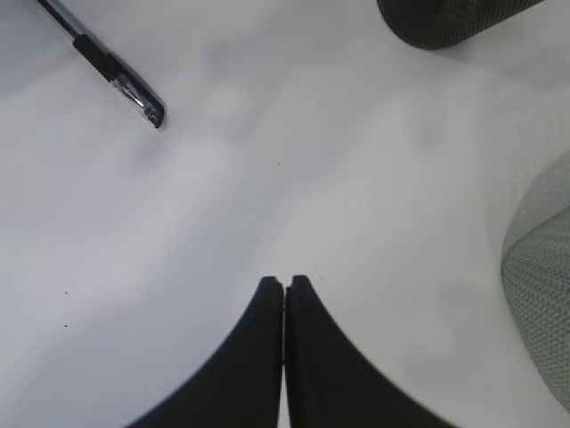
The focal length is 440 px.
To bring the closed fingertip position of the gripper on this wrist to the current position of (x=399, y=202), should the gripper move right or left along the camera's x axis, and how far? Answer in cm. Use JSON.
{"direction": "right", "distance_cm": 7.9}

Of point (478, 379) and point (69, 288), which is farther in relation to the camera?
point (478, 379)

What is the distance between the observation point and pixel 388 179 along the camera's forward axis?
302mm

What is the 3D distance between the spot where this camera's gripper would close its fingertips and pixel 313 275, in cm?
18.2

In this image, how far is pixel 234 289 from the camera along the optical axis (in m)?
0.294

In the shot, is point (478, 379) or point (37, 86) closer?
point (37, 86)

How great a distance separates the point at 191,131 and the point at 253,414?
24.1cm

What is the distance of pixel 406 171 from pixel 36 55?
9.79 inches

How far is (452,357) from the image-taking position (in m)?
0.317

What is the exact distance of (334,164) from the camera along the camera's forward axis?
0.297 m

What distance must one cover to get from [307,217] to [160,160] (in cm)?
10.3

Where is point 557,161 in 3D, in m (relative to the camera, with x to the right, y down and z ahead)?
(0.195, -0.025, 0.316)

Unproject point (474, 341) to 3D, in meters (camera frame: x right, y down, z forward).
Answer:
(0.135, 0.104, 0.318)

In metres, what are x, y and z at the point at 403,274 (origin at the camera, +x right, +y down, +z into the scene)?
(0.082, 0.054, 0.308)

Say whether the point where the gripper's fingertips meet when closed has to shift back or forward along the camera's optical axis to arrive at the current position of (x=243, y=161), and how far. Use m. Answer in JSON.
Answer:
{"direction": "forward", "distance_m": 0.168}

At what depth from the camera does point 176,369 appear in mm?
292

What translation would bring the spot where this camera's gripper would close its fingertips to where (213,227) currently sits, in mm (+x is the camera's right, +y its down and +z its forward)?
(-48, -5, 168)

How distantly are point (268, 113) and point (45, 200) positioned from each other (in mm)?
150

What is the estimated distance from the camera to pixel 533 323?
28.2 cm

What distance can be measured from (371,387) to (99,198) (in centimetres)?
25.0

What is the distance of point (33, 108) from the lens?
0.890 feet

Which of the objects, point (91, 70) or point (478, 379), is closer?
point (91, 70)

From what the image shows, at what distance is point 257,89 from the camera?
0.288m

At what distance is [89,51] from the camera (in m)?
0.265

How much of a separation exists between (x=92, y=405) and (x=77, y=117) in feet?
0.609
